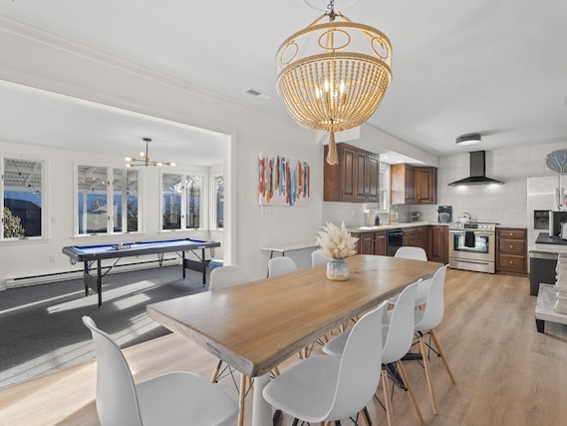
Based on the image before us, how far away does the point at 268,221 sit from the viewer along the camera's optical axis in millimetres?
3863

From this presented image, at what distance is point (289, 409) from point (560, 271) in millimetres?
3404

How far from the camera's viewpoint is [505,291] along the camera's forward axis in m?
4.44

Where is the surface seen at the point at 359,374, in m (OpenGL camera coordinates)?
(0.29, -0.62, -1.13)

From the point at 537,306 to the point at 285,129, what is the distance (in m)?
3.65

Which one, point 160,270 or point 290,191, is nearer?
point 290,191

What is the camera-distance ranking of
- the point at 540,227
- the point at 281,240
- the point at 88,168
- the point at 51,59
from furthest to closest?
1. the point at 88,168
2. the point at 540,227
3. the point at 281,240
4. the point at 51,59

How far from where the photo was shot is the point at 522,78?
2835mm

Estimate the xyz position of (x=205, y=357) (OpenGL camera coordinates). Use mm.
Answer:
(-660, -1232, -2527)

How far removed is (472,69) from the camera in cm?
265

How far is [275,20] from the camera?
6.61 feet

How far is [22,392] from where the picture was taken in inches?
81.6

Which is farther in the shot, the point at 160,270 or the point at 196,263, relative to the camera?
the point at 160,270

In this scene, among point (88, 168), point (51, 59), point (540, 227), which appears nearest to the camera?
point (51, 59)

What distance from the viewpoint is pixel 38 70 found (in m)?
2.18

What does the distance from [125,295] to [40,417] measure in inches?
108

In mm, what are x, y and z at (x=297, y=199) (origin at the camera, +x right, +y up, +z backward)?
(203, 200, -4199)

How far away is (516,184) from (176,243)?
6.84 metres

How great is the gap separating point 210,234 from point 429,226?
5.52 metres

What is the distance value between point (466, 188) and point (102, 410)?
7.47 m

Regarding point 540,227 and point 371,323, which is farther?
point 540,227

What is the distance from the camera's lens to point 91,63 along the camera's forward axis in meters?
2.42

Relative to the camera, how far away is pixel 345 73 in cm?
147
